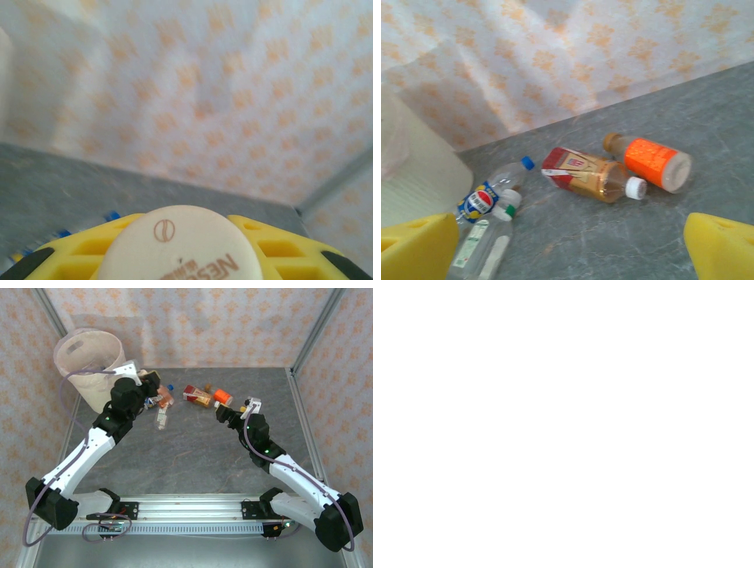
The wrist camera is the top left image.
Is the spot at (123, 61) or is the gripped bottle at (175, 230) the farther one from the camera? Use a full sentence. Between the spot at (123, 61) and the gripped bottle at (175, 230), the more distant from the lens is the spot at (123, 61).
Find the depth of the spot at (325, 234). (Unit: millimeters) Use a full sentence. From where the picture was taken, the spot at (325, 234) is about 770 millimeters away.
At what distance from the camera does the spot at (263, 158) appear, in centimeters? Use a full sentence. Along the camera's viewing axis, the spot at (263, 158) is 66.9 centimeters out.
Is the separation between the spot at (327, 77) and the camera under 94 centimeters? Yes.
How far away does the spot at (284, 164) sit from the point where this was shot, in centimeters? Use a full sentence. Looking through the camera, the spot at (284, 164) is about 70.0 centimeters away.
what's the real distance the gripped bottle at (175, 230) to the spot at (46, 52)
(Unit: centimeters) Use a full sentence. As the crow flies, the gripped bottle at (175, 230) to the spot at (46, 52) is 46.7 centimeters.
